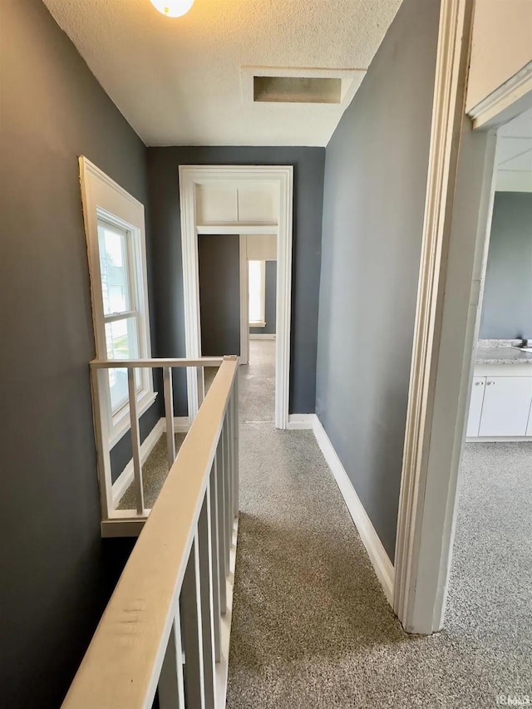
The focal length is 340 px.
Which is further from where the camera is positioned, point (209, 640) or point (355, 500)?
point (355, 500)

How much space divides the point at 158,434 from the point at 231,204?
86.1 inches

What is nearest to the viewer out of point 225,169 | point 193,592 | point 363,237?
point 193,592

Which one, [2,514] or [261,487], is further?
[261,487]

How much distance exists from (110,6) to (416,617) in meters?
2.74

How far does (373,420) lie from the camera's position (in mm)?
1753

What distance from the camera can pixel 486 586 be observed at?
5.20ft

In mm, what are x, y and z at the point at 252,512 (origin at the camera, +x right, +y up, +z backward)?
(-83, -961, -2094)

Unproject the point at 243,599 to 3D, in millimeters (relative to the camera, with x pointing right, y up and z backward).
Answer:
(-101, -1079, -1514)

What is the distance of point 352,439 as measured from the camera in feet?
6.89

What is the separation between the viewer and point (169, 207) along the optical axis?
2957mm

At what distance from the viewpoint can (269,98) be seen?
2.13 meters

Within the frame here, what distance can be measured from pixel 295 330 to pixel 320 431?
36.9 inches

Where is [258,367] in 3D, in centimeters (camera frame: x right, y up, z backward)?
(-12, -22, -573)

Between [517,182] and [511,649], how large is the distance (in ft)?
10.5

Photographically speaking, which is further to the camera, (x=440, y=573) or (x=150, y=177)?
(x=150, y=177)

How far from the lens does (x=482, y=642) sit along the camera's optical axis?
1321mm

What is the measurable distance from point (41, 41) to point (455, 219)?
5.76ft

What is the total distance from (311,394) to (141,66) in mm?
2632

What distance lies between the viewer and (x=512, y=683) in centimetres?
118

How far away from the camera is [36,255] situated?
1370mm

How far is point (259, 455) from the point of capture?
2793mm

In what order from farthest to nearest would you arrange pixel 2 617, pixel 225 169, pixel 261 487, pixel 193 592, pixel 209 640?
pixel 225 169 > pixel 261 487 > pixel 2 617 > pixel 209 640 > pixel 193 592
